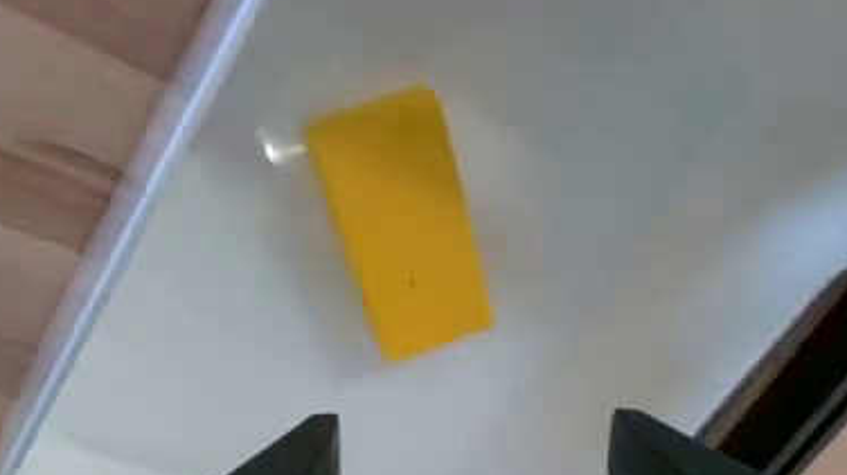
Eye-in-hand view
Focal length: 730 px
[INFO] the yellow block - width (centimetres): 3.0
[INFO] farther target (the white tray, the yellow block): white tray
